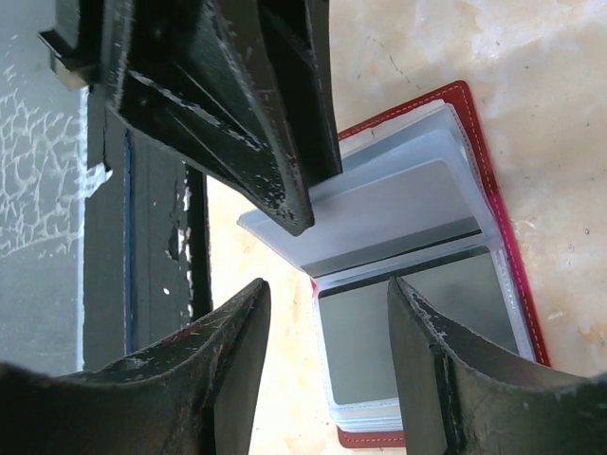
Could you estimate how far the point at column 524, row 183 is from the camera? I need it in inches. 6.7
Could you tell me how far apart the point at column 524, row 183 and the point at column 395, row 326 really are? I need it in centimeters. 9.2
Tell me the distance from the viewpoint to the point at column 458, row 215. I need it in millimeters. 160
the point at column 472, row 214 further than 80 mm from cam yes
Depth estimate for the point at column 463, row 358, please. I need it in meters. 0.077
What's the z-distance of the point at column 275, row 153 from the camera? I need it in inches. 5.6
